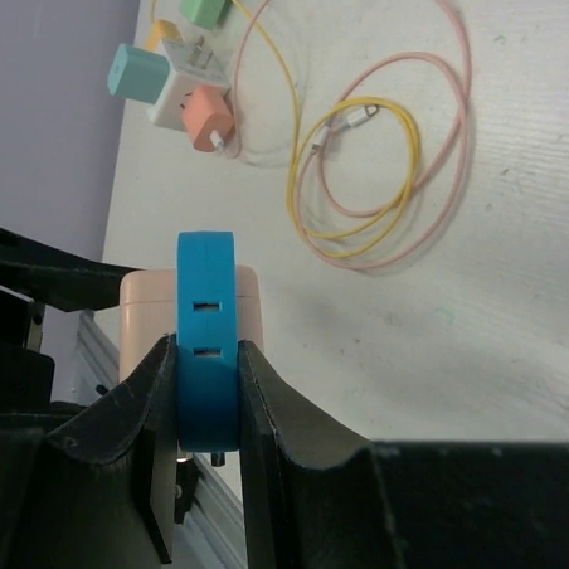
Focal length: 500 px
12 cm of clearance, enough for the teal plug near 137,74?
Answer:
Yes.
